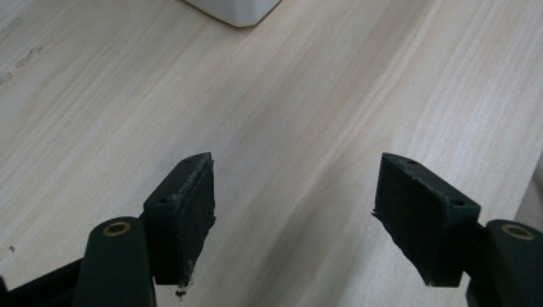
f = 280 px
For this image, determine the depth of the box near x=235, y=12. Measure in m. No need to be exact.
0.15
What is the distance between the camera and the spot at pixel x=337, y=163, in m? No need to be exact.
0.14
Find out if the spot at pixel x=28, y=151 is farther than 0.34 m from the camera
No.
Looking at this photo, what's the depth of the spot at pixel x=391, y=278, in m? No need to be exact.
0.12
Depth reading at the spot at pixel x=264, y=173, in m? No need to be exact.
0.14
what is distance of the spot at pixel x=307, y=205 to the camera
Measure in m. No need to be exact.
0.13
Say the depth of the spot at pixel x=405, y=77. Measure in m. No need to be exact.
0.15
